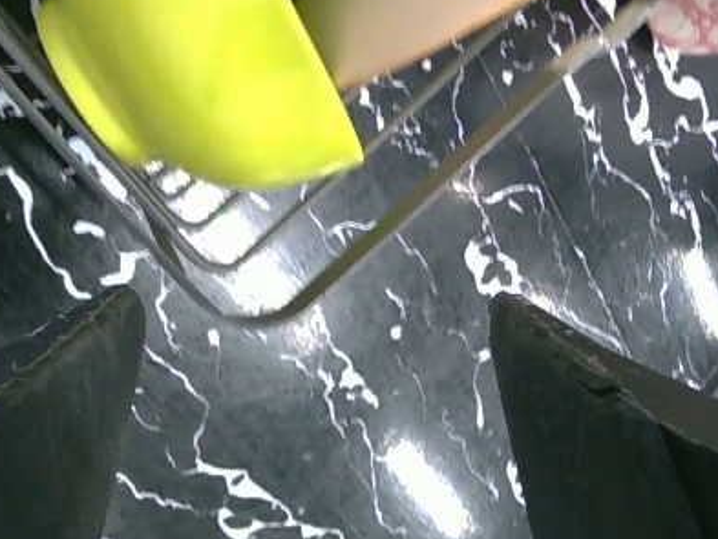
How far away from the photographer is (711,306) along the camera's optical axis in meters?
0.467

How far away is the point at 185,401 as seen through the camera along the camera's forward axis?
0.971 ft

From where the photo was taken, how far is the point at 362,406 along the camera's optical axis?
0.342 metres

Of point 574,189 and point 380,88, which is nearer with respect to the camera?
point 380,88

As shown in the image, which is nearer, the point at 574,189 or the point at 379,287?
the point at 379,287

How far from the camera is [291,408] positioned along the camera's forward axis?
1.057ft

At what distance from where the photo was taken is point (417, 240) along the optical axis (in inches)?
13.41

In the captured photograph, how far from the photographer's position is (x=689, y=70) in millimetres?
418

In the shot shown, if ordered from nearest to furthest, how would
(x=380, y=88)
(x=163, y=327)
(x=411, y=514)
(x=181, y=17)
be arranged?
(x=181, y=17) < (x=163, y=327) < (x=380, y=88) < (x=411, y=514)

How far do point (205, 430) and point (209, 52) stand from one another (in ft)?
0.626

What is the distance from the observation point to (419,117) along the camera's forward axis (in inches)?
12.94

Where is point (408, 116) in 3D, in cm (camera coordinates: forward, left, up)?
(32.1, -2.2, 7.0)

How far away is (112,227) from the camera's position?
26.8 centimetres

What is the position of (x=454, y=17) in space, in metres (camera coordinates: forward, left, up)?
(0.133, -0.018, 0.048)

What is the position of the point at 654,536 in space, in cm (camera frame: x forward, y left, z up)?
(8.0, -3.2, -2.8)

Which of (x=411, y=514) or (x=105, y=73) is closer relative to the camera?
(x=105, y=73)

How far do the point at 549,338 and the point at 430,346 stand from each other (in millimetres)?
242

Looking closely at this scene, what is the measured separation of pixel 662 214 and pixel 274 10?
34.1cm

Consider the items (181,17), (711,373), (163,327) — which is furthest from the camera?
(711,373)

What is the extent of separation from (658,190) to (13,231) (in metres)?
0.347

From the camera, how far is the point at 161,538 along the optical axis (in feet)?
0.992

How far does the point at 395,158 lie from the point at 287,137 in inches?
6.29

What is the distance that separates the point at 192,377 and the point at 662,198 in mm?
292
